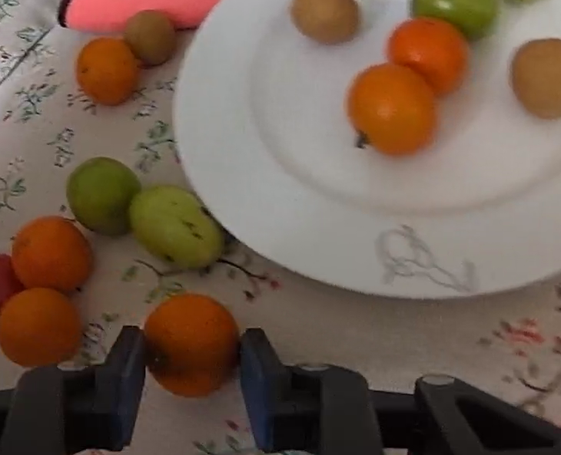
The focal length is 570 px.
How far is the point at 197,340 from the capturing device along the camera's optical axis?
140mm

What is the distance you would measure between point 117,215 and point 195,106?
2.15 inches

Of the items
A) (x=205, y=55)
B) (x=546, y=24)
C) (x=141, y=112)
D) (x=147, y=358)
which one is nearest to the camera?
(x=147, y=358)

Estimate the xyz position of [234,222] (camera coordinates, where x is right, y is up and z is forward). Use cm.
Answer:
(-1.5, 0.2, 19.0)

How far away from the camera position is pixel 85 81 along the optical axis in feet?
0.847

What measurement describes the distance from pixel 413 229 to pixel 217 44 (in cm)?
12.7

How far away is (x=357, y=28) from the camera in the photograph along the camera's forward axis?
22.5 centimetres

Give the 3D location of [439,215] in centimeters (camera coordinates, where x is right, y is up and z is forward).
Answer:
(5.1, 0.4, 17.6)

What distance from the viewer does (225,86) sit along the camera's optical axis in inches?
9.12

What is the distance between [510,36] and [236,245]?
137 millimetres

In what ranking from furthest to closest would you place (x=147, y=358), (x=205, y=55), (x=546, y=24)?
(x=205, y=55), (x=546, y=24), (x=147, y=358)

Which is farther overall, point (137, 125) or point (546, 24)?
point (137, 125)

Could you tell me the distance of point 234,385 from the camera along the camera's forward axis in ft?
0.582

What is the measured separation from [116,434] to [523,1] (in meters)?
0.222

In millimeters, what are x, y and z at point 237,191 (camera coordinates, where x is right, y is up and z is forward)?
(-15, 13, 199)

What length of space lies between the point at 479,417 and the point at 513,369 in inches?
3.08

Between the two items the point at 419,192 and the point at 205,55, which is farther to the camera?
the point at 205,55

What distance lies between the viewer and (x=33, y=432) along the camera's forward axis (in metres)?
0.069

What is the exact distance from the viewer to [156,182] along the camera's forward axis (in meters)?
0.233

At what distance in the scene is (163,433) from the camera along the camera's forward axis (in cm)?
17.6

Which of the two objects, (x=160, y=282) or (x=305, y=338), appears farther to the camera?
(x=160, y=282)

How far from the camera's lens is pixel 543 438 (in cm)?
7.2

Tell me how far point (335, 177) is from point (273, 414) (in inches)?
4.60
